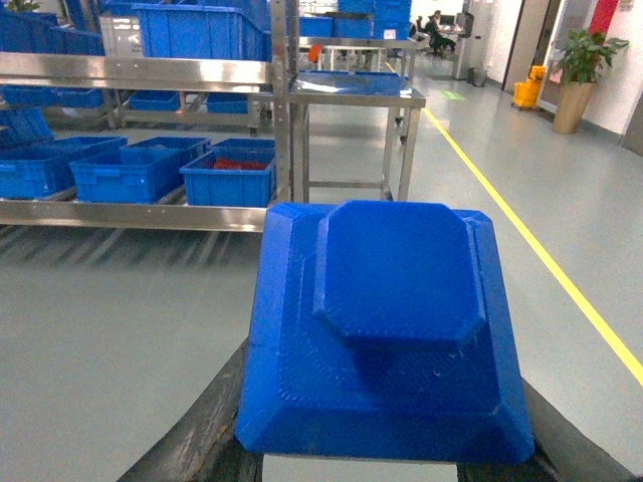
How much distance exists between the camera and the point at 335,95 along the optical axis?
1543 mm

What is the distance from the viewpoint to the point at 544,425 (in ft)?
0.221

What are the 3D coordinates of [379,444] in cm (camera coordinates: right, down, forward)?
(0.8, 3.2, 6.7)

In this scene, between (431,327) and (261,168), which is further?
(261,168)

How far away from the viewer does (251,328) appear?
69 millimetres

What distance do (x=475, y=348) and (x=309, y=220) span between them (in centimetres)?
3.7

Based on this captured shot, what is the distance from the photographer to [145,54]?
1.308 metres

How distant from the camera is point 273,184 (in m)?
1.749

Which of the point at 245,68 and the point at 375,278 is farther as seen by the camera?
the point at 245,68

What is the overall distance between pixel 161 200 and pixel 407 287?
5.733 feet

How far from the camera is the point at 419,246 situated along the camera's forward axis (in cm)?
6.7

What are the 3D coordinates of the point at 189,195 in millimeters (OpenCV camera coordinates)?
(-559, -223, 1590)

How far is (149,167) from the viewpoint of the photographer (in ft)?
5.244

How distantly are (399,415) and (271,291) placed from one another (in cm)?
2.9

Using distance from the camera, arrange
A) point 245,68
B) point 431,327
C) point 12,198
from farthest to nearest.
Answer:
point 12,198
point 245,68
point 431,327

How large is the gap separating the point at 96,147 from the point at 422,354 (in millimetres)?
2259

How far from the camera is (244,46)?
134.8 cm

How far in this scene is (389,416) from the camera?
0.209 ft

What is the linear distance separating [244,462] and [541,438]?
0.157 feet

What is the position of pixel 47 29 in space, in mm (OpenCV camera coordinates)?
(-1155, -907, 1639)

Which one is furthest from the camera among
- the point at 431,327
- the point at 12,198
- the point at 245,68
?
the point at 12,198

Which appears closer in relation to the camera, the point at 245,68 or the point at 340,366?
the point at 340,366

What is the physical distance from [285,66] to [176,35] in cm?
36.6
